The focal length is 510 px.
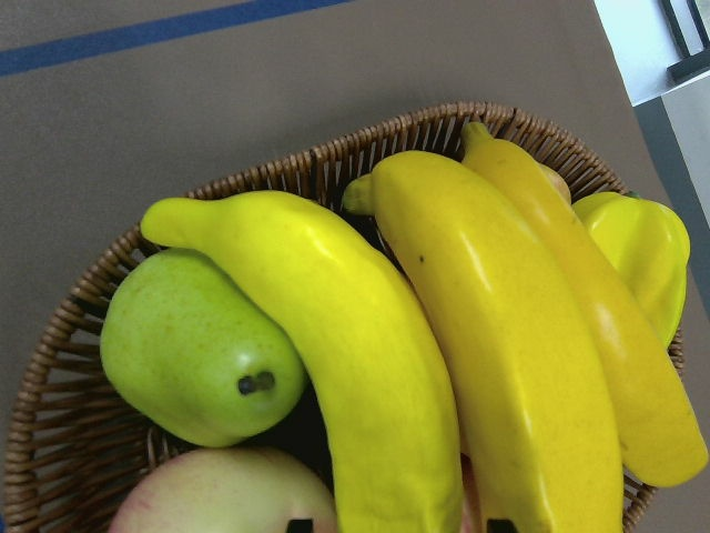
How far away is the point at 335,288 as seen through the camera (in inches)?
5.29

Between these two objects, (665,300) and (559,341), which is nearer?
(559,341)

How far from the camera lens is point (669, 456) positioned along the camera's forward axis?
182 mm

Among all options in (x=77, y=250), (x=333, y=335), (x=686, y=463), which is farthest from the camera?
(x=77, y=250)

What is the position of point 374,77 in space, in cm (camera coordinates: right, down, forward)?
(1.0, -9.8, 26.7)

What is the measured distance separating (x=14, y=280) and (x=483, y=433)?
0.185 meters

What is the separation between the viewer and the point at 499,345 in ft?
0.441

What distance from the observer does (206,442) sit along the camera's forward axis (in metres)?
0.160

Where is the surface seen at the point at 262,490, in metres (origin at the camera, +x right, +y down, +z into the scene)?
(-0.029, 0.069, 0.158)

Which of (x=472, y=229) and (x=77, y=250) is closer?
(x=472, y=229)

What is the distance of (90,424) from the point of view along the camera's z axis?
0.608ft

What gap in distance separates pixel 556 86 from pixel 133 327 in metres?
0.278

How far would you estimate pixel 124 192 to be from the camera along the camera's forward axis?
219 millimetres

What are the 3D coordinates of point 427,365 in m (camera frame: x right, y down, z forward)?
(0.019, 0.027, 0.135)

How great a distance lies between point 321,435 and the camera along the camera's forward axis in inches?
6.74

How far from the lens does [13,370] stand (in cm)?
20.0

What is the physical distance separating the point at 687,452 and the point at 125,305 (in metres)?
0.198

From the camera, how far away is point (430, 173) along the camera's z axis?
6.29 inches

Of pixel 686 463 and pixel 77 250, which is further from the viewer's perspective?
pixel 77 250

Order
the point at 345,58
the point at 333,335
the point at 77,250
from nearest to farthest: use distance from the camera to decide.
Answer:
the point at 333,335
the point at 77,250
the point at 345,58

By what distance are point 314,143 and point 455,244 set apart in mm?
130

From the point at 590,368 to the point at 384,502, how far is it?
0.067 metres

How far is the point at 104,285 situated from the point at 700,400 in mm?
360
